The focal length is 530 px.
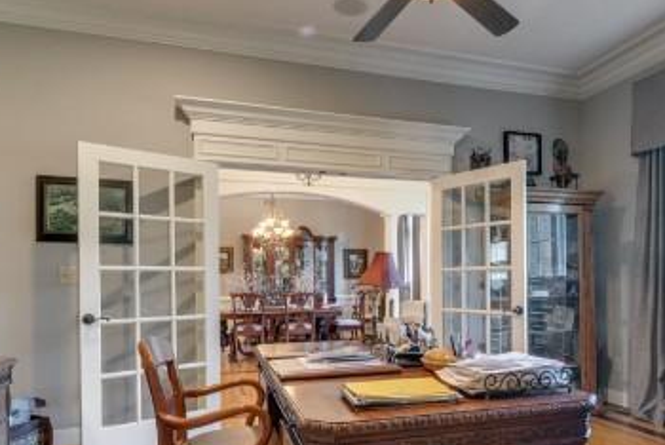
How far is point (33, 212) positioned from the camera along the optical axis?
355cm

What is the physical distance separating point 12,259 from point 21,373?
70 cm

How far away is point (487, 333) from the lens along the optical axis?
151 inches

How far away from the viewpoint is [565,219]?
4117mm

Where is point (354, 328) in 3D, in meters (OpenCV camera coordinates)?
(0.37, 1.67, 8.21)

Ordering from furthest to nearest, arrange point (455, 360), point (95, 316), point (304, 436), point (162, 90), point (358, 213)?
1. point (358, 213)
2. point (162, 90)
3. point (95, 316)
4. point (455, 360)
5. point (304, 436)

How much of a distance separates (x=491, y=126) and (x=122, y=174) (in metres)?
2.82

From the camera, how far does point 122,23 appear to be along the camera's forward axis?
3.75 m

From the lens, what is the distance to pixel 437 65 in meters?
4.24

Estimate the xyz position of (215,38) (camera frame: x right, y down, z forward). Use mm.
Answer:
(-770, -1229, 3882)

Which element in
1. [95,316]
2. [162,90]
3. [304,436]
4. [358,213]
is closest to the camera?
[304,436]

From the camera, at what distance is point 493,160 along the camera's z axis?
4.39 meters

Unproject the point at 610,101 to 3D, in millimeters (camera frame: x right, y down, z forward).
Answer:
(2300, -985, 4270)

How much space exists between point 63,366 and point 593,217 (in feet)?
13.4

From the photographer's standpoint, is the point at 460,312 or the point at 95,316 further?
the point at 460,312

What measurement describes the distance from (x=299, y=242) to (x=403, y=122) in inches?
251

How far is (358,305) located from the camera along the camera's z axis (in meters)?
9.54

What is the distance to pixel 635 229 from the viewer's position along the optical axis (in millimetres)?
3819

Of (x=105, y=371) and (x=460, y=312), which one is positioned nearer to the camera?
(x=105, y=371)

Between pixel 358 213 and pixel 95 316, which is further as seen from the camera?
pixel 358 213

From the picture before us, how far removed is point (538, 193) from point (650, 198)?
2.61ft

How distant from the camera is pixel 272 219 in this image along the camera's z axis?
915 centimetres

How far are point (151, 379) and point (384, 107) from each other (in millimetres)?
2922
